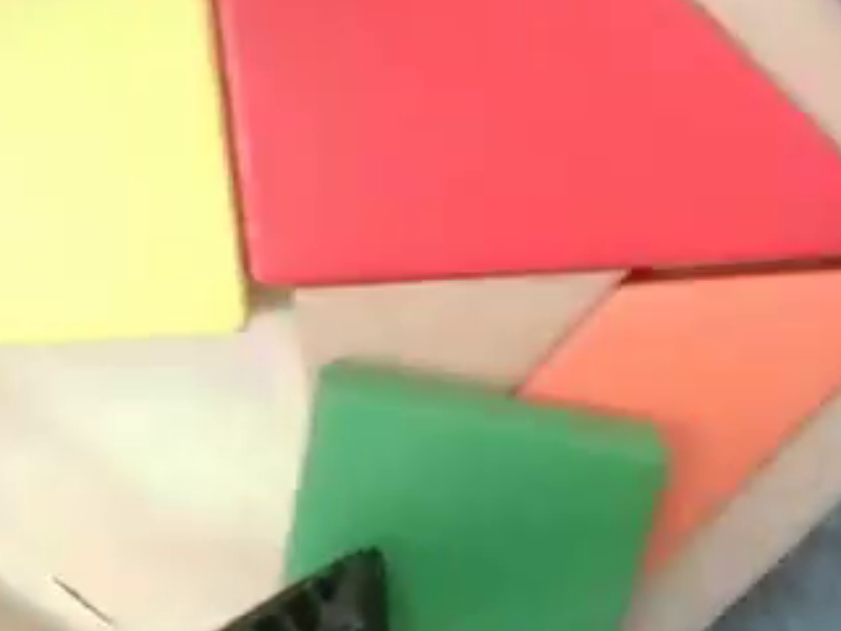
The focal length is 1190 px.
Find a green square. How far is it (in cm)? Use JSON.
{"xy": [509, 509], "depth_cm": 12.3}
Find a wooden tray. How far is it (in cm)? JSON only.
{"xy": [3, 517], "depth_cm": 13.7}
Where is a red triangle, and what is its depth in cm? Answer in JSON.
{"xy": [475, 90], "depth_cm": 11.6}
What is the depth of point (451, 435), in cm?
12.1
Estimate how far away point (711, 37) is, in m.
0.114
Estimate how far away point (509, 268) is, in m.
0.122
